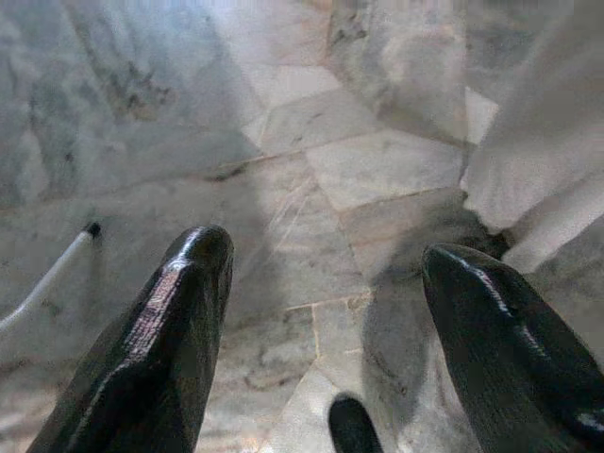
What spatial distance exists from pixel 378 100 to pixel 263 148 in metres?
0.269

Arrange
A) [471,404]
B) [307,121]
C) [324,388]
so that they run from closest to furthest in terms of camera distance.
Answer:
[471,404]
[324,388]
[307,121]

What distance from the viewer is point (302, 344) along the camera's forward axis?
66.0 cm

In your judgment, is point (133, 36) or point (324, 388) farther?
point (133, 36)

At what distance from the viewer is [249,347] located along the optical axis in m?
0.666

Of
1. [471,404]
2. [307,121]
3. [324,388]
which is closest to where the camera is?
[471,404]

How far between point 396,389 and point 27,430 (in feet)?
2.053

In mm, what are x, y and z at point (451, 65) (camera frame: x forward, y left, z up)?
(831, -326, 355)

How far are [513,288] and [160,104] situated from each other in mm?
908

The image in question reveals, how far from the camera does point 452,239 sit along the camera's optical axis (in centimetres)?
70.0

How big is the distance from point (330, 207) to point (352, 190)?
5.6 cm

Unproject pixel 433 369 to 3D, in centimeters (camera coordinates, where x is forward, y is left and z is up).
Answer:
(63.2, -21.7, -23.8)

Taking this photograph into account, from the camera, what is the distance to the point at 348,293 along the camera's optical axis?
0.684 metres

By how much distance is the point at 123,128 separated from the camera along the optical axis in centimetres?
84.2

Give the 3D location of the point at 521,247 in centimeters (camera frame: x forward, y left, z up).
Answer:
(58.2, -33.5, -3.2)

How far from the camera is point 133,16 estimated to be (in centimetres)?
93.7

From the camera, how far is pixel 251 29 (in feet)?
2.946

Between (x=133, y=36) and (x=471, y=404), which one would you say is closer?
(x=471, y=404)

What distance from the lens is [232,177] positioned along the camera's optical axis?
30.92 inches

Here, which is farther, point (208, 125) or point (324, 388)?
point (208, 125)

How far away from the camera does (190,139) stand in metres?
0.823

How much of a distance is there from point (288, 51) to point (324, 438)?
2.598 ft

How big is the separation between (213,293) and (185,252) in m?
0.010
